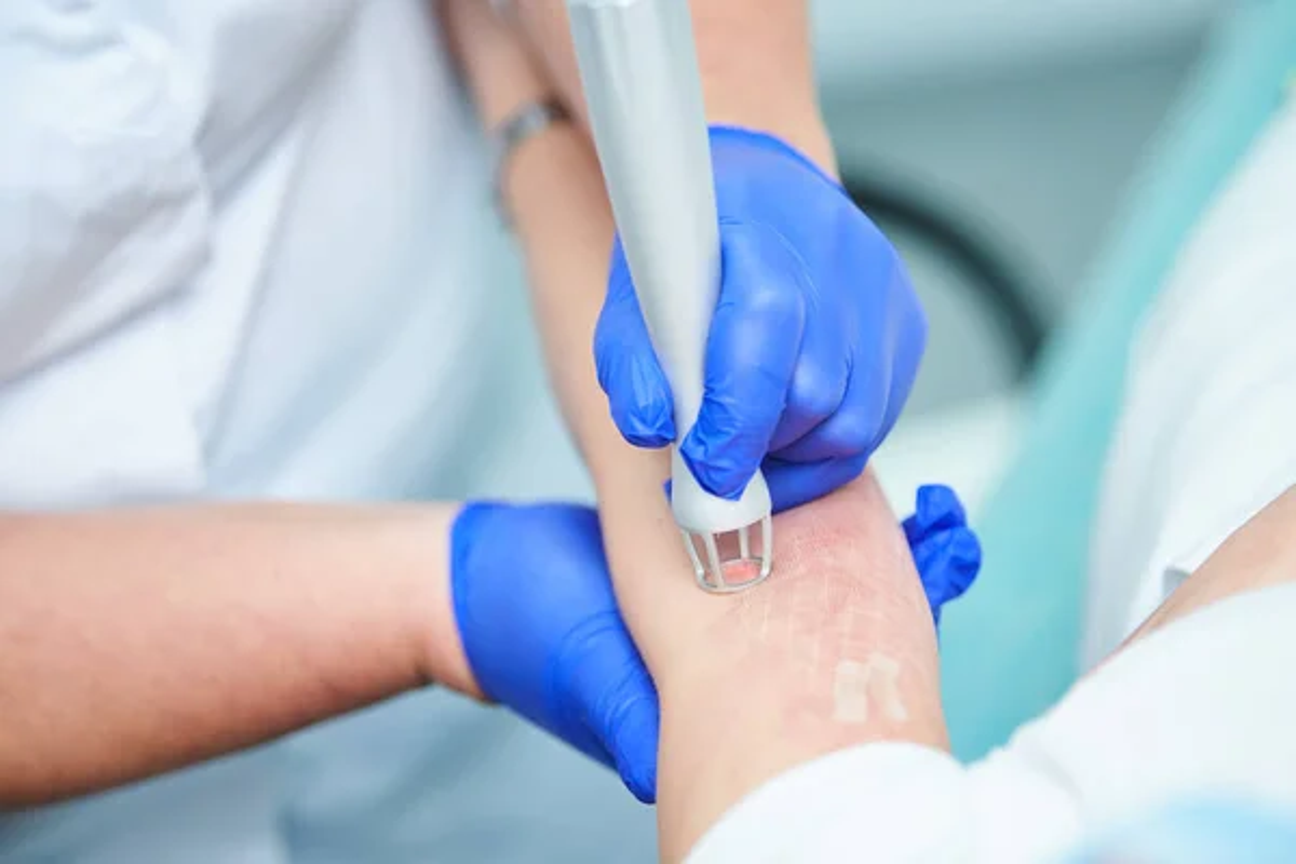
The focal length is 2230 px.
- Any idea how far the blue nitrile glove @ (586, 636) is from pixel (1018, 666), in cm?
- Roughly 23.6 cm in a straight line.
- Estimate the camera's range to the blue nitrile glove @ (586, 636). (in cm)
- About 71.9 cm from the camera.
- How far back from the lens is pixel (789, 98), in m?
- 0.809 m.
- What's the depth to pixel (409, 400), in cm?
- I'd say 90.1 cm.
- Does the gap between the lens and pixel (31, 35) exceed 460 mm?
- yes
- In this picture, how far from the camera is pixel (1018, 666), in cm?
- It's about 88.4 cm away.
